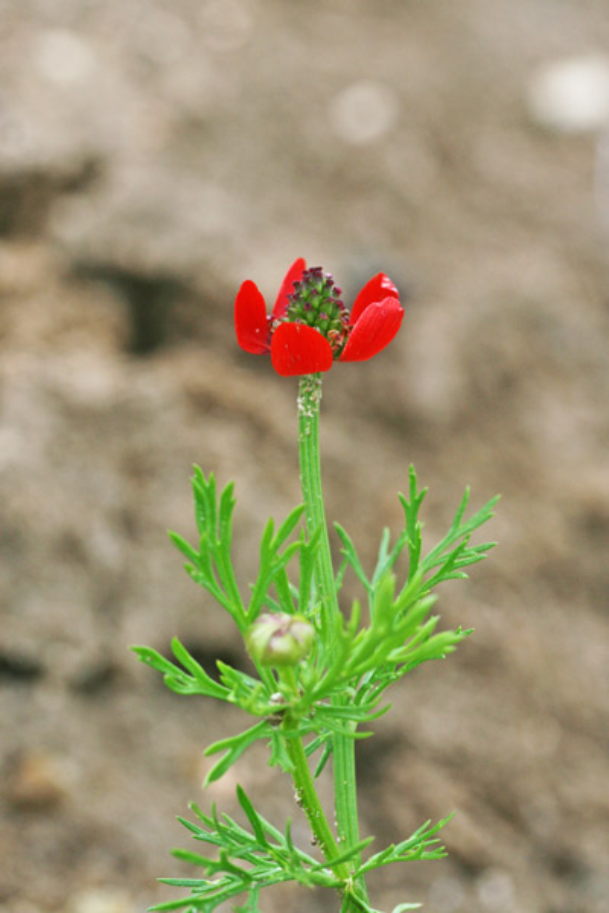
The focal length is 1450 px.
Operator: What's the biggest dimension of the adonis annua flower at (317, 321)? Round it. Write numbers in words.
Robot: two centimetres
